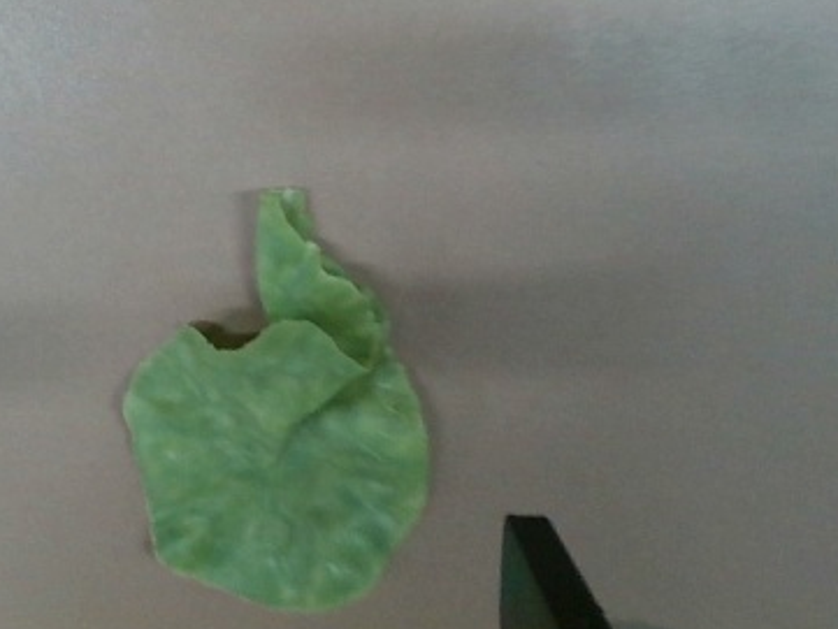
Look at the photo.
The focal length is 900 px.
> How much reach is still needed along the approach axis to get level with the wrinkly green lettuce?
Roughly 14.7 cm.
> Work out how far left or right the wrinkly green lettuce is from the claw.
Right by 0.5 cm.
